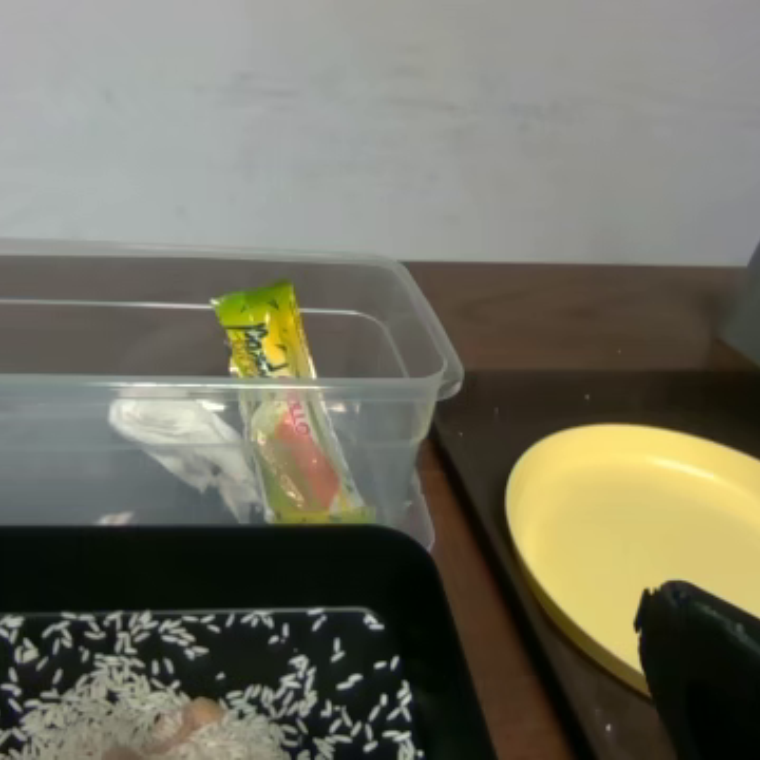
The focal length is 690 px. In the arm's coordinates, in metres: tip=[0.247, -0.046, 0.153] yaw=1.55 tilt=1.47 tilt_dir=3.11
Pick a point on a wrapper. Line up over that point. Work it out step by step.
Wrapper: at (277, 402)
Where the gripper would land: below the picture
Offset right in the picture ≈ -0.005 m
Offset up in the picture ≈ 0.155 m
Picture right, in the arm's axes = (cos(yaw), sin(yaw)) = (cos(1.55), sin(1.55)) = (0.021, 1.000)
Picture up, in the arm's axes = (-sin(yaw), cos(yaw)) = (-1.000, 0.021)
Move = offset right * picture right + offset up * picture up = -0.005 * (0.021, 1.000) + 0.155 * (-1.000, 0.021) = (-0.155, -0.002) m
New position = tip + move = (0.247, -0.046) + (-0.155, -0.002) = (0.092, -0.048) m
Length of the move = sqrt((-0.155)^2 + (-0.002)^2) = 0.155 m
Already lined up (within 0.02 m)? 0.155 >= 0.02, so no
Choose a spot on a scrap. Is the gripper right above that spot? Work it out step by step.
Scrap: at (186, 442)
Where the gripper would land: below the picture
Offset right in the picture ≈ -0.039 m
Offset up in the picture ≈ 0.152 m
Picture right, in the arm's axes = (cos(yaw), sin(yaw)) = (cos(1.55), sin(1.55)) = (0.021, 1.000)
Picture up, in the arm's axes = (-sin(yaw), cos(yaw)) = (-1.000, 0.021)
Move = offset right * picture right + offset up * picture up = -0.039 * (0.021, 1.000) + 0.152 * (-1.000, 0.021) = (-0.153, -0.036) m
New position = tip + move = (0.247, -0.046) + (-0.153, -0.036) = (0.094, -0.082) m
Length of the move = sqrt((-0.153)^2 + (-0.036)^2) = 0.157 m
Lined up (within 0.02 m)? 0.157 >= 0.02, so no
